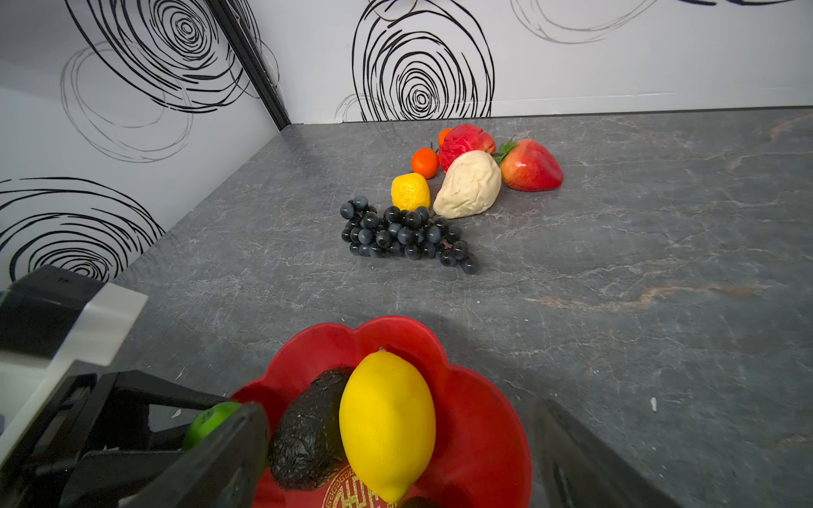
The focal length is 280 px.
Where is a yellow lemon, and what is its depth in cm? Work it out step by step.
Pixel: (385, 408)
Edges: (345, 389), (429, 459)
Apparent size = √((429 - 345)² + (459 - 389)²) = 109 px
True size ≈ 7.2 cm
Distance from the camera = focal length · true size / apparent size = 280 · 7.2 / 109 = 18.5 cm
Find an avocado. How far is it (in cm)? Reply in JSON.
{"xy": [306, 450], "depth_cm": 19.5}
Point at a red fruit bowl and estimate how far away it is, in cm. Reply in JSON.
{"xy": [478, 471], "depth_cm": 19.1}
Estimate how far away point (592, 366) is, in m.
0.229
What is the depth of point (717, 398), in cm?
19.6
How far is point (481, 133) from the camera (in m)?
0.371
